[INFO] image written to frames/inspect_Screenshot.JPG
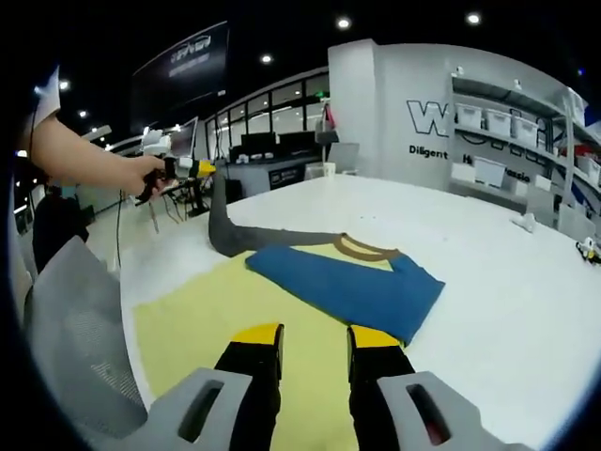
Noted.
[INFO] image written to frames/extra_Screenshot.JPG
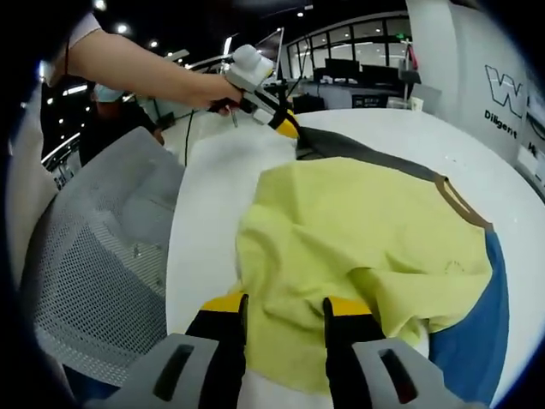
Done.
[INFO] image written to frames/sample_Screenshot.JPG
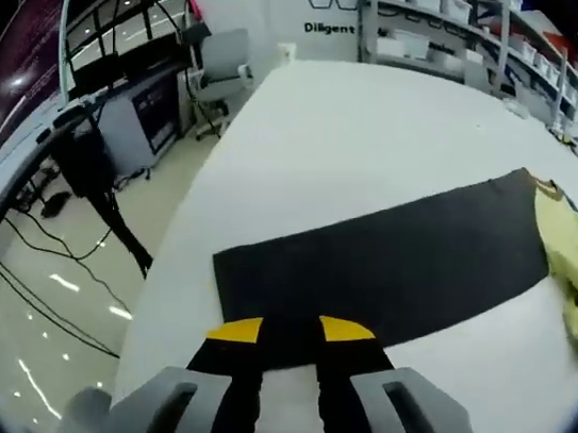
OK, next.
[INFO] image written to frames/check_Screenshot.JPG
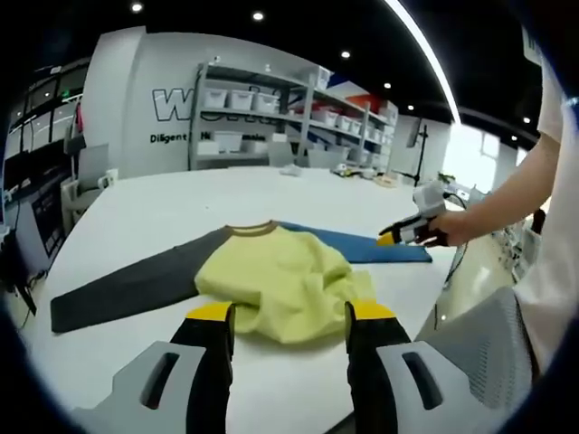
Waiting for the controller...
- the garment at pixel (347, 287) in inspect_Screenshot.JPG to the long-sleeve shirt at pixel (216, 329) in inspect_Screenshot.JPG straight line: 19.5 centimeters
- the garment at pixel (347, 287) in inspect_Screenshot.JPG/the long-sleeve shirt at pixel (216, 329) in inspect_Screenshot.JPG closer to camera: the long-sleeve shirt
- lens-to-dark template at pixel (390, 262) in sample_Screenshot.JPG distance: 15.5 centimeters
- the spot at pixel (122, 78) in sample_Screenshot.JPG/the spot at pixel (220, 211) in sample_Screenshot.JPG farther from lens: the spot at pixel (122, 78) in sample_Screenshot.JPG
